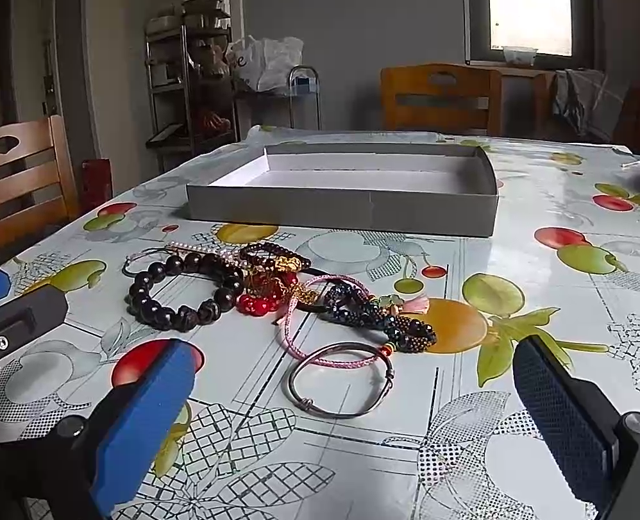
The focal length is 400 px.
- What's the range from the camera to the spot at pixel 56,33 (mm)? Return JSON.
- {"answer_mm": 1855}
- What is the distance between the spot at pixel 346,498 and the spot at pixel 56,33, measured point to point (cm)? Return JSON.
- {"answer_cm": 293.0}
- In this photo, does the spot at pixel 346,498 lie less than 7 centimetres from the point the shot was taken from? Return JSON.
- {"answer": false}
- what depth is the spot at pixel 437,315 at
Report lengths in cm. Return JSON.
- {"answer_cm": 22.2}
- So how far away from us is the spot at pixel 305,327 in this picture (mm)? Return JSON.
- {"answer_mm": 223}
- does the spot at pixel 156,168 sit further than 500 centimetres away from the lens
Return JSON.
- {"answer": false}
